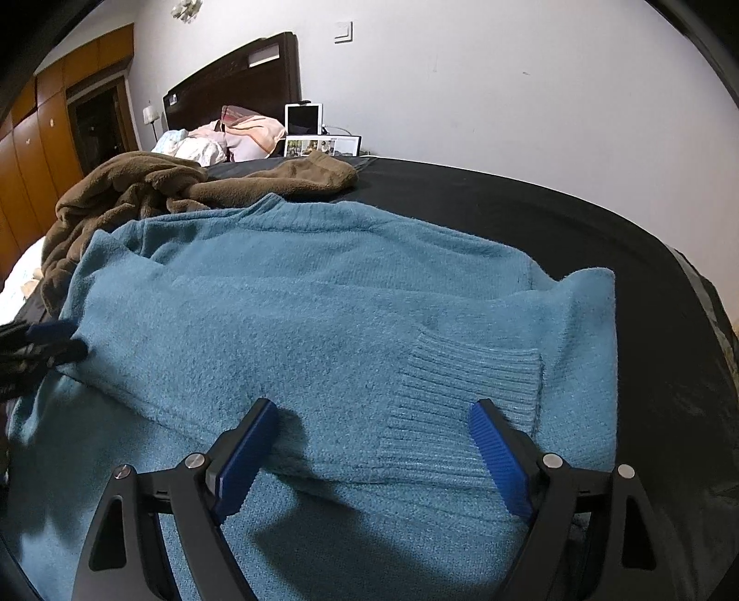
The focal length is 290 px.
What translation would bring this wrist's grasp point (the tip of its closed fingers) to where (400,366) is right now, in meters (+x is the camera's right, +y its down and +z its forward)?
(0.011, -0.017, 0.002)

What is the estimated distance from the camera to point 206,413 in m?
0.112

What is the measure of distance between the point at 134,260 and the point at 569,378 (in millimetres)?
333

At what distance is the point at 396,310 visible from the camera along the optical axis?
15.9 cm

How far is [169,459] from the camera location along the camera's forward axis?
10.9 centimetres

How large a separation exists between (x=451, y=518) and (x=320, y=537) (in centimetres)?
5.5

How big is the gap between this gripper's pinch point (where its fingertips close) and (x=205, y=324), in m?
0.103

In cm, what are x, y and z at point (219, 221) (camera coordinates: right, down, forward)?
(-15.4, -10.2, 24.1)

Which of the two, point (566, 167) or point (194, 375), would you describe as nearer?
point (194, 375)

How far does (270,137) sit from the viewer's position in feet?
2.892

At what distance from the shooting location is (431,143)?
0.820 m

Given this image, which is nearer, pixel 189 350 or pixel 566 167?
pixel 189 350

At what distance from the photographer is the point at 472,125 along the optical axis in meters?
0.705

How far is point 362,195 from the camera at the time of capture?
1.005ft

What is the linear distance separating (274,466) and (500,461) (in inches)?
3.47

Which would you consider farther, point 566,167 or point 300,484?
point 566,167

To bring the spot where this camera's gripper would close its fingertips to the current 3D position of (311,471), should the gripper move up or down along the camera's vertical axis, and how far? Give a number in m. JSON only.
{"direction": "down", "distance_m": 0.023}

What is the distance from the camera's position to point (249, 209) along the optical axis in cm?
24.6

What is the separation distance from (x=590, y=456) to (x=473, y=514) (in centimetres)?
6.2

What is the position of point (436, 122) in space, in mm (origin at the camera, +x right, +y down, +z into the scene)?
(203, -668, 758)

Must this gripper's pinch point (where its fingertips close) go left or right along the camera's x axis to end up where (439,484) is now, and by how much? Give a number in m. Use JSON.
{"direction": "right", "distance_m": 0.024}

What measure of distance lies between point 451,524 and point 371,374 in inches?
2.98

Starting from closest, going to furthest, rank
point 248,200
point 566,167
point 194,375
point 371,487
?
point 371,487, point 194,375, point 248,200, point 566,167

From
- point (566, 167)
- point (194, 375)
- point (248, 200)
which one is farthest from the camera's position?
point (566, 167)

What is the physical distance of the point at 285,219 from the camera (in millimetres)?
240

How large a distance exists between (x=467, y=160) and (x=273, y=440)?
97.0 centimetres

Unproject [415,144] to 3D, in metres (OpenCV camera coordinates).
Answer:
(0.142, -0.629, 0.852)
